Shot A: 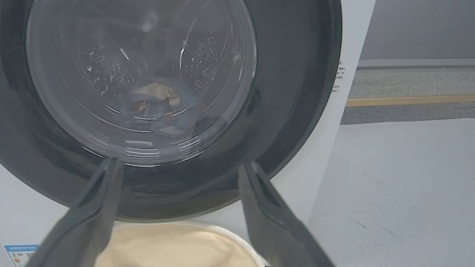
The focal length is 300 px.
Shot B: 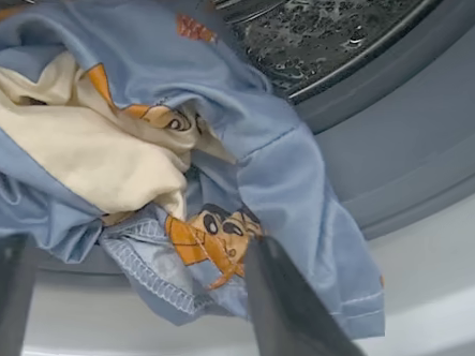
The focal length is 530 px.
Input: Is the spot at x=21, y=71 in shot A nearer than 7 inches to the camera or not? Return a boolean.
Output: False
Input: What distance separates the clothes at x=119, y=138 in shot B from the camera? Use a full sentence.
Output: The distance from the camera to the clothes at x=119, y=138 in shot B is 7.4 inches.
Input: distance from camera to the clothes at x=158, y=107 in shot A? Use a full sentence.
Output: The camera sees the clothes at x=158, y=107 in shot A at a depth of 17.2 inches.
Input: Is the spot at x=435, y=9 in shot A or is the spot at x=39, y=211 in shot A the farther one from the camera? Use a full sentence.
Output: Comparing the spot at x=435, y=9 in shot A with the spot at x=39, y=211 in shot A, the object at greater depth is the spot at x=435, y=9 in shot A.
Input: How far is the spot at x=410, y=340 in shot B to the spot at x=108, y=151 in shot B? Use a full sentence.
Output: The spot at x=410, y=340 in shot B and the spot at x=108, y=151 in shot B sit about 6.8 inches from each other.
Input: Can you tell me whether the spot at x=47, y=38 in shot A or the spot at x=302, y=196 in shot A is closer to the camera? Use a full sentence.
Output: Of the spot at x=47, y=38 in shot A and the spot at x=302, y=196 in shot A, nearest the camera position is the spot at x=47, y=38 in shot A.
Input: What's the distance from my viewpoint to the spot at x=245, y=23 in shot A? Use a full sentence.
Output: The distance between the camera and the spot at x=245, y=23 in shot A comes out to 14.3 inches.
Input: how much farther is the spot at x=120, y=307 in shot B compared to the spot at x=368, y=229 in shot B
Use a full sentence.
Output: The depth of the spot at x=120, y=307 in shot B exceeds that of the spot at x=368, y=229 in shot B by 1.3 inches.
